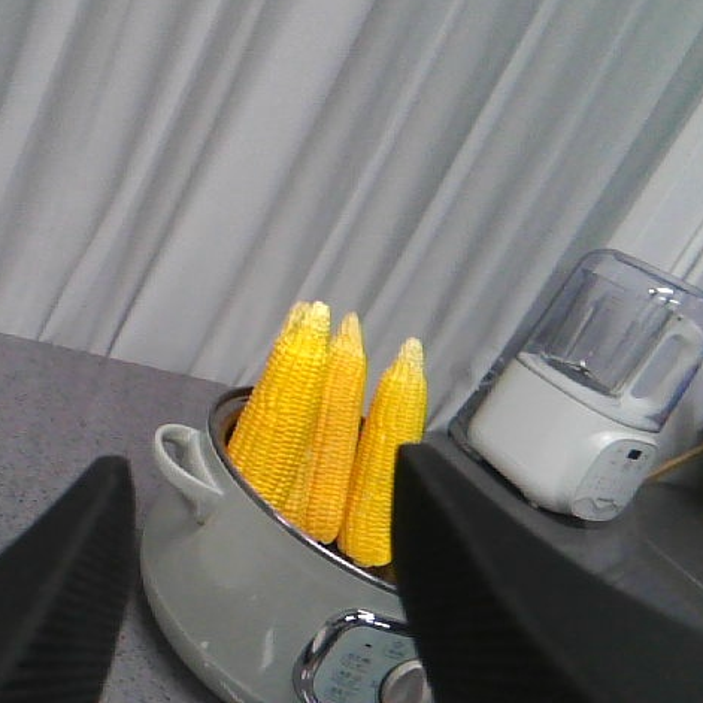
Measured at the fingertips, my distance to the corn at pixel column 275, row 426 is 36.3 cm.
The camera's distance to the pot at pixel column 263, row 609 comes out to 42.6 cm.
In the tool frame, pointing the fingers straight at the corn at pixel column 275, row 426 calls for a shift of 1.6 cm to the right and 17.2 cm down.
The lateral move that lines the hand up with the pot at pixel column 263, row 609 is 0.6 cm to the right.
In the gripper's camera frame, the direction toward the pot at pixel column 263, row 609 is down.
